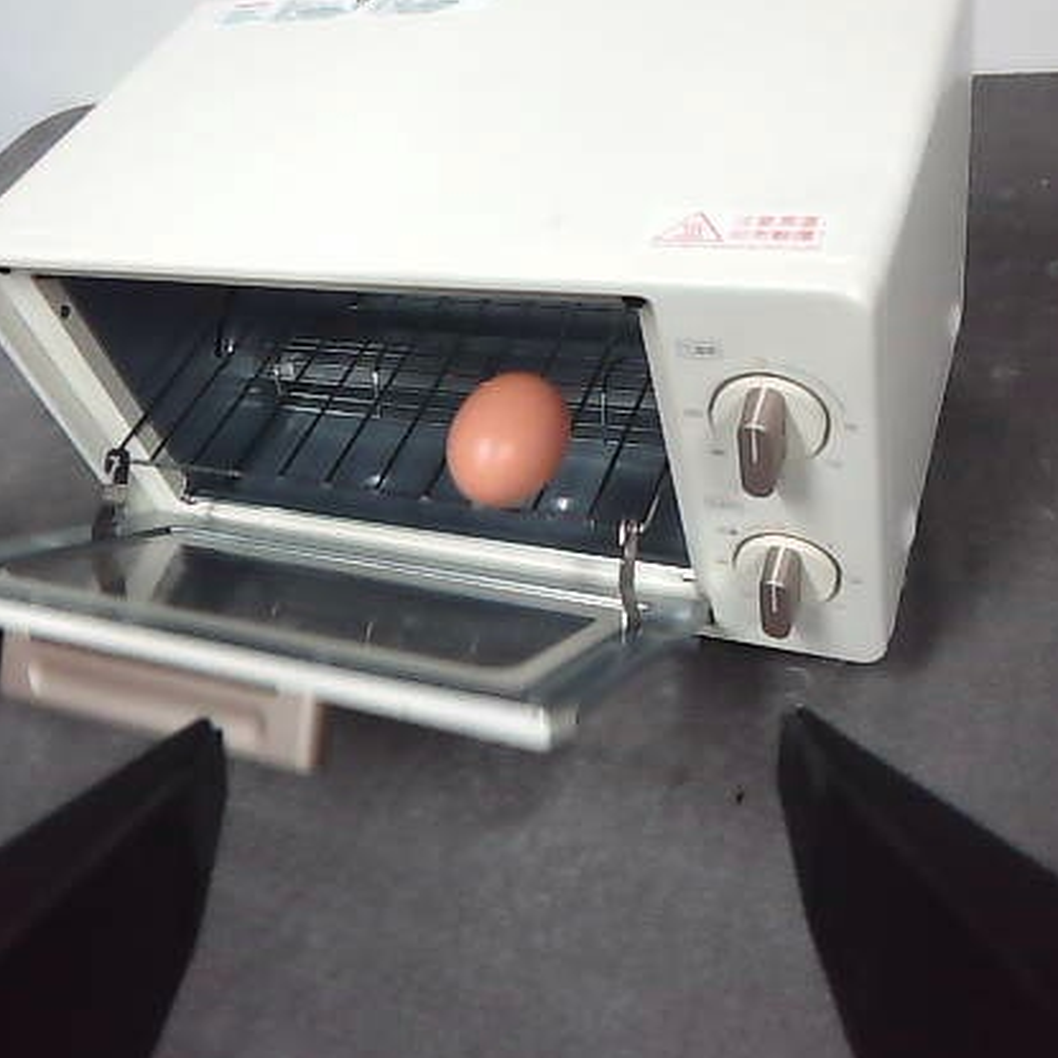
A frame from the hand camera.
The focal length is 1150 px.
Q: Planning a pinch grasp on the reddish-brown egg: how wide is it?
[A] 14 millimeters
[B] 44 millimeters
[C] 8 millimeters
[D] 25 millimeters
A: B
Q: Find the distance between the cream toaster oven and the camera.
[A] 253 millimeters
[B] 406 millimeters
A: B
